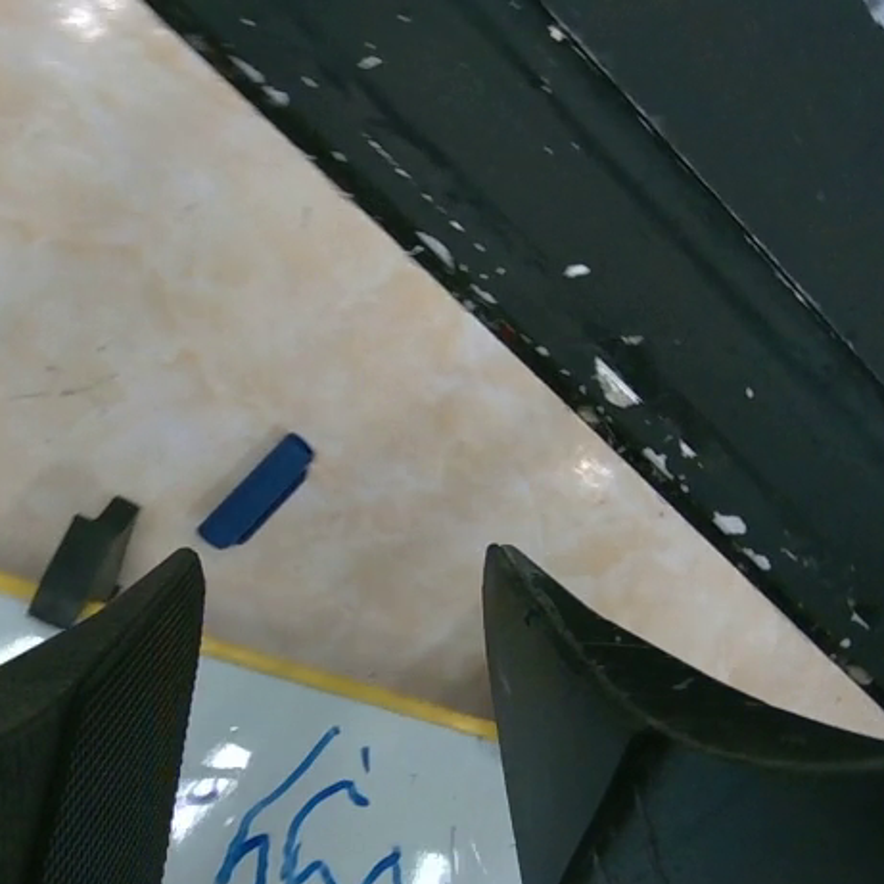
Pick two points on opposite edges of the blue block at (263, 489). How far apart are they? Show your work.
Real size: about 4.2 cm
Edges: (211, 544), (307, 445)
Apparent size = sqrt((307 - 211)^2 + (544 - 445)^2) = 138 px
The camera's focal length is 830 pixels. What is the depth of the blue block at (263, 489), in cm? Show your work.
Depth = focal length * real size / apparent size = 830 * 4.2 / 138 = 25.3 cm
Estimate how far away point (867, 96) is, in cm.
21.0
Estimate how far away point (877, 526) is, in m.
0.26
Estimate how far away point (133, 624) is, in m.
0.10
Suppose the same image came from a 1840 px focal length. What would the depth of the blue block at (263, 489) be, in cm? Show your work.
Depth = focal length * real size / apparent size = 1840 * 4.2 / 138 = 56.0 cm
